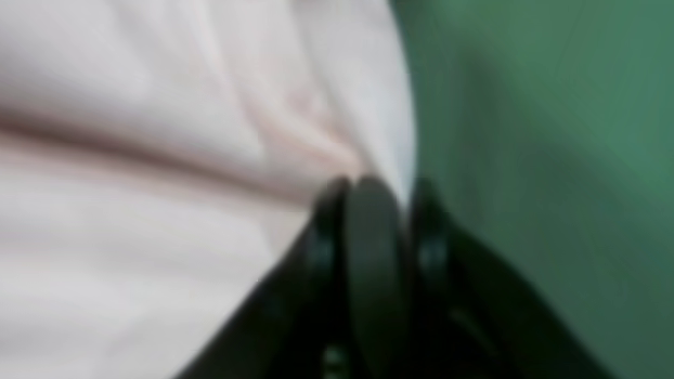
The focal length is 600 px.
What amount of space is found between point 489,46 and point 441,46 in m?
0.017

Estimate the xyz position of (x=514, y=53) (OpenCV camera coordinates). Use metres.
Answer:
(0.064, -0.048, 0.213)

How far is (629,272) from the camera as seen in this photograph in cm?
20.2

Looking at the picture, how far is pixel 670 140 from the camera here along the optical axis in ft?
0.684

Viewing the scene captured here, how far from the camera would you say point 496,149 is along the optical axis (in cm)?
20.9

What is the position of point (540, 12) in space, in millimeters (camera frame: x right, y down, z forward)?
(74, -63, 215)

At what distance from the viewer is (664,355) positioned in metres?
0.198

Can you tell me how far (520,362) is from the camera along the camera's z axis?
0.224 ft

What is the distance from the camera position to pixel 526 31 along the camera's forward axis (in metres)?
0.215

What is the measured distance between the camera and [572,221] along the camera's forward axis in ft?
0.673

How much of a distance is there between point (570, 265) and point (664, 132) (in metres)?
0.061

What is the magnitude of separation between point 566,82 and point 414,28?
58mm

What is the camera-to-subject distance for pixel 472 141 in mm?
209

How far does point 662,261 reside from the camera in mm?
203

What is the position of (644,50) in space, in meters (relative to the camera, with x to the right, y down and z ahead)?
(0.113, -0.051, 0.213)
